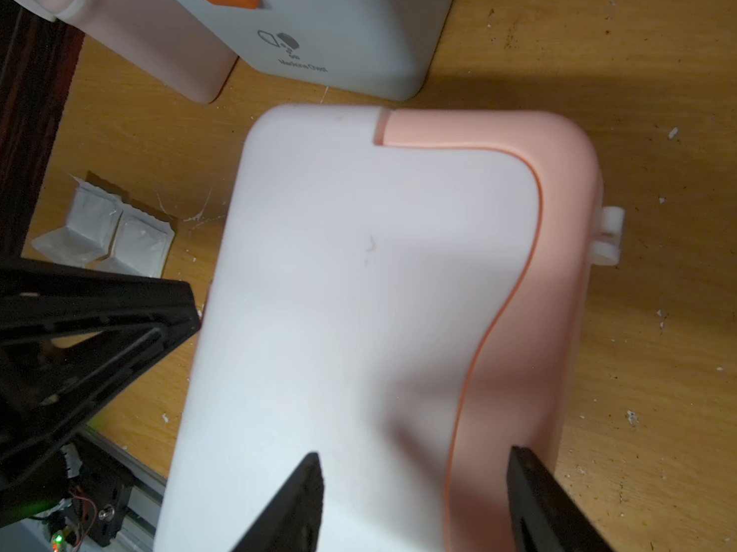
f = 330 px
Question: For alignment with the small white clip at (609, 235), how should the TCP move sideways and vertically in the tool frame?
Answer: right: 6.6 centimeters and up: 5.0 centimeters

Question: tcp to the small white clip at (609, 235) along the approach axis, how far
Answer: 4.4 centimeters

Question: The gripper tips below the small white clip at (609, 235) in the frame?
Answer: yes

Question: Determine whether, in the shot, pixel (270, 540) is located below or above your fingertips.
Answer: below

